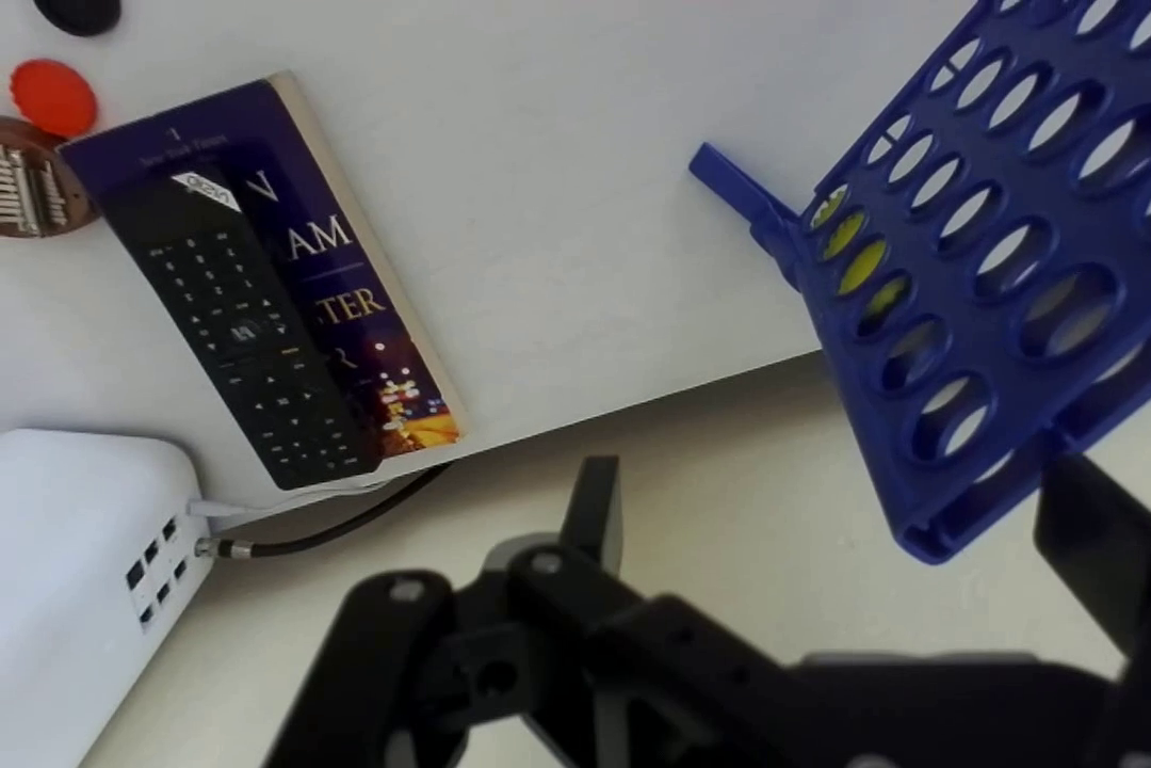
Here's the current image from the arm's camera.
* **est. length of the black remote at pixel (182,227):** 15.6 cm.
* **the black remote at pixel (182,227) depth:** 32.8 cm.
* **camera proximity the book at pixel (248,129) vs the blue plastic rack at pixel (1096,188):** The blue plastic rack.
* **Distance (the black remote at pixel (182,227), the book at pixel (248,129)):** 5.0 cm.
